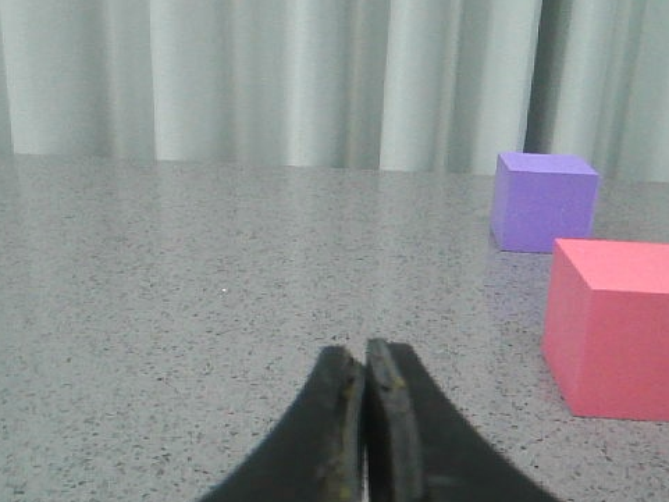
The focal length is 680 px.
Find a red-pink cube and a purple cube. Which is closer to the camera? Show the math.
Red-pink cube: pixel (641, 314), depth ≈ 28.0 cm
Purple cube: pixel (545, 192), depth ≈ 47.4 cm
Compare the depths: 28.0 < 47.4
Answer: red-pink cube
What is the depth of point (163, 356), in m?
0.329
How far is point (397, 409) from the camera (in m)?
0.093
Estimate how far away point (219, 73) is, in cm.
71.0
